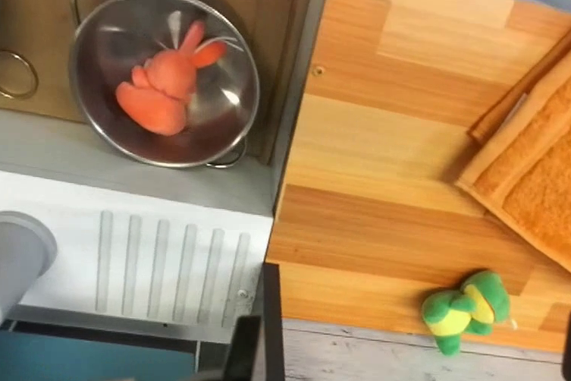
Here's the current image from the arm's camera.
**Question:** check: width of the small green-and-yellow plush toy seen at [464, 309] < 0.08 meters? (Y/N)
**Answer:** Y.

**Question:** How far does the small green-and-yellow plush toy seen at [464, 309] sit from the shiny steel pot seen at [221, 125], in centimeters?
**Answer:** 21.8 centimeters.

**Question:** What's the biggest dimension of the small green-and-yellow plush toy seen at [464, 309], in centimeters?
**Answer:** 6.2 centimeters.

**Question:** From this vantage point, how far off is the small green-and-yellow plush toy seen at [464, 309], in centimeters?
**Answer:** 40.0 centimeters.

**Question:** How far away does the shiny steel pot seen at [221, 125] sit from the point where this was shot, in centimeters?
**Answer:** 39.7 centimeters.

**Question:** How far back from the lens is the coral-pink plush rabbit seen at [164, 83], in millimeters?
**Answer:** 382 millimeters.

